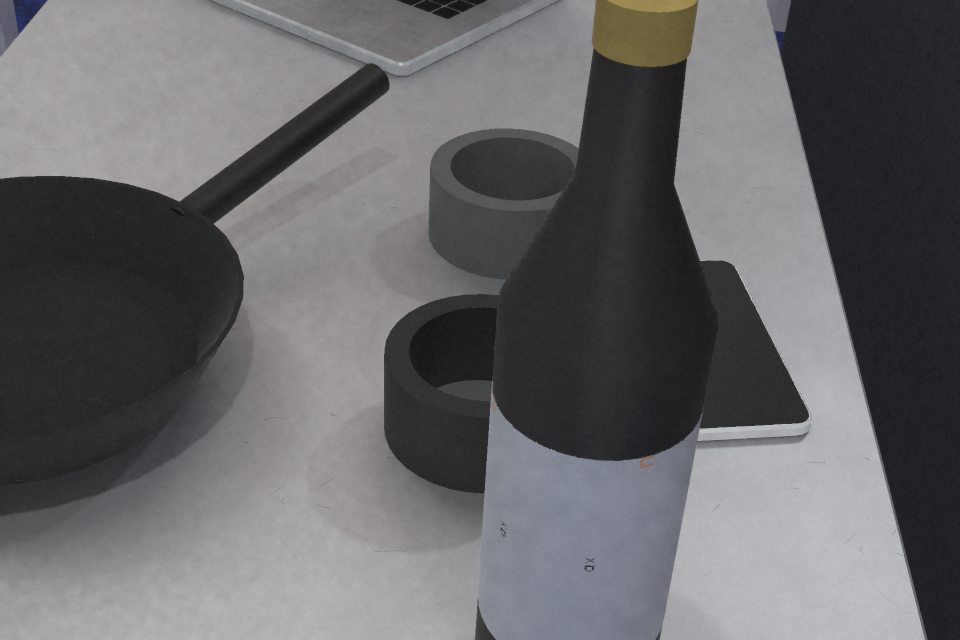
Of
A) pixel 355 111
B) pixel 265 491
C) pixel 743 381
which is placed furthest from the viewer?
pixel 355 111

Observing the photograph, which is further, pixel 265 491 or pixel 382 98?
pixel 382 98

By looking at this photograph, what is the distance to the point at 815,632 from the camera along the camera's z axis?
1.960ft

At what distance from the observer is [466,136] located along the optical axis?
84.9 centimetres

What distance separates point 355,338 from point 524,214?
4.79 inches

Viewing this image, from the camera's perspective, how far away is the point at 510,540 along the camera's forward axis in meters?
0.498

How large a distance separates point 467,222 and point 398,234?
66 millimetres

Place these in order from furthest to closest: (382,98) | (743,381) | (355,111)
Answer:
(382,98) → (355,111) → (743,381)

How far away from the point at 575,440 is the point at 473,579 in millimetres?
180

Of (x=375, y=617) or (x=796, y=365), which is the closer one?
(x=375, y=617)

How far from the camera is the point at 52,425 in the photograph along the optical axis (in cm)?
67.8

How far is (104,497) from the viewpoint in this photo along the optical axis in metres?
0.644

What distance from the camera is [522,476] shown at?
18.75 inches

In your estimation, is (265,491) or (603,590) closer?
(603,590)

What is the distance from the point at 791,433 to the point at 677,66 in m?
0.343

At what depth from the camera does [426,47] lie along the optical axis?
1.036 metres

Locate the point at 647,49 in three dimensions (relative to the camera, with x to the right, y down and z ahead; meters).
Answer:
(0.049, -0.079, 0.394)

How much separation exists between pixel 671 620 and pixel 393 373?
0.572 feet

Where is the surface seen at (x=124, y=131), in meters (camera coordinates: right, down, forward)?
(-0.244, -0.130, 0.932)

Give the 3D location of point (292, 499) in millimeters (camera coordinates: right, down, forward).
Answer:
(-90, 86, 649)

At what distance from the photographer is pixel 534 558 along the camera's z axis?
493 mm

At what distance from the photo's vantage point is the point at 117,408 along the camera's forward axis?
27.19 inches

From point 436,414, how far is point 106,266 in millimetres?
263
